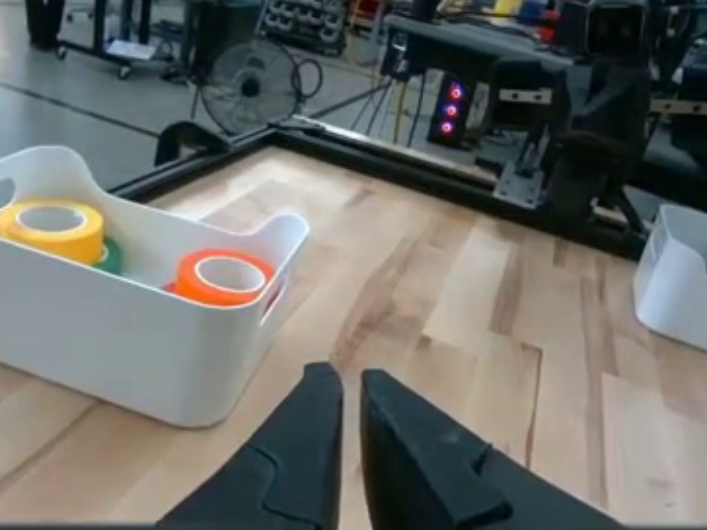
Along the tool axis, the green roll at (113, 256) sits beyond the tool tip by 31 cm.
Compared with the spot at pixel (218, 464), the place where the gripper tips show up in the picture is higher.
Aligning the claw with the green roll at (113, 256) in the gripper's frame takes 13 cm left and 7 cm down.
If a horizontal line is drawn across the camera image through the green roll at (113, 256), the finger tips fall below it.
